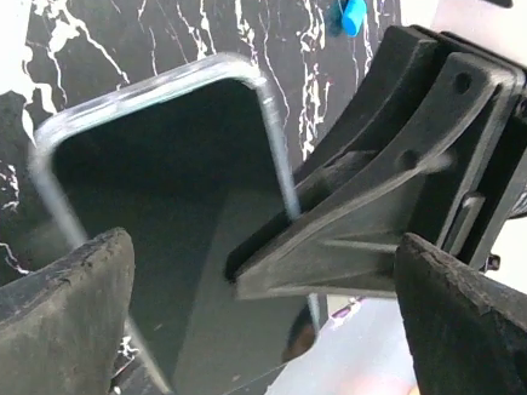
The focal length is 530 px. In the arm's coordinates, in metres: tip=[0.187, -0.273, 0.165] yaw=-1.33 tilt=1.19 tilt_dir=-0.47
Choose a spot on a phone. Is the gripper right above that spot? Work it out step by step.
Phone: at (160, 164)
Spot straight below the gripper: (146, 225)
Gap right in the image ≈ -0.002 m
Gap up in the image ≈ 0.020 m
Image right, in the arm's axes = (cos(yaw), sin(yaw)) = (cos(-1.33), sin(-1.33)) = (0.238, -0.971)
Image up, in the arm's axes = (-sin(yaw), cos(yaw)) = (0.971, 0.238)
Move = gap right × image right + gap up × image up = -0.002 × (0.238, -0.971) + 0.020 × (0.971, 0.238) = (0.019, 0.007) m
Target = tip + move = (0.187, -0.273) + (0.019, 0.007) = (0.206, -0.266) m
Length of the move = √(0.019² + 0.007²) = 0.02025 m
Lined up (within 0.02 m)? 0.02025 ≥ 0.02, so no
